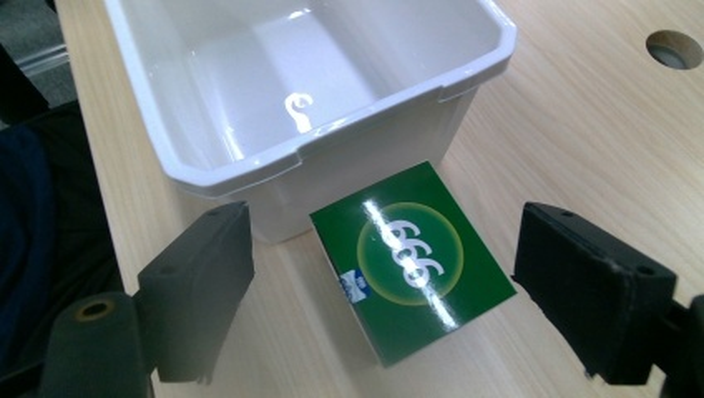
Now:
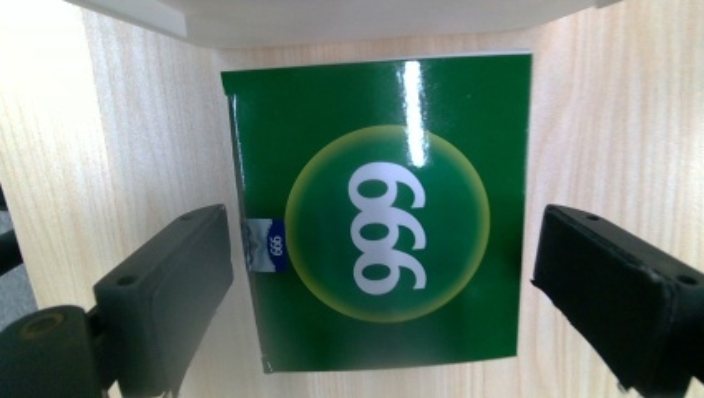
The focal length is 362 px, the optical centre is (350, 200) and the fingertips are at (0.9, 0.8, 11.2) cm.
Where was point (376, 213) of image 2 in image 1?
[401, 244]
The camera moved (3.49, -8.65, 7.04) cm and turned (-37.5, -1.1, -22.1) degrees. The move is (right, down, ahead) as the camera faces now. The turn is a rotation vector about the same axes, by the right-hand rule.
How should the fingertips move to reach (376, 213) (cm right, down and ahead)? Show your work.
Same point in image 1: (401, 244)
Lens distortion: small
With the camera's turn undone = (401, 244) rotated by (37.5, 1.1, 22.1) degrees = (443, 15)
Disparity in y = 15 − 213 = -198 px
Pixels from centre = 15 − 200 = -185 px
Depth = (focal length × move down − pixels from centre × move ahead) / disparity = (362 × (-8.65) − (-185) × 7.04) / (-198) = (-3131.3 − (-1302.4)) / (-198) = -1828.9 / (-198) = 9.2 cm
Right of the camera = (x − centre x) × depth / focal length = (376 − 350) × 9.2 / 362 = 0.7 cm
Down from the camera = (y − centre y) × depth / focal length = (213 − 200) × 9.2 / 362 = 0.3 cm
Offset = (right, down, depth) − fingertips = (0.7, 0.3, 9.2) − (0.9, 0.8, 11.2) = (-0.2, -0.5, -2.0) cm
Would the fingertips close on that exact spot? maybe
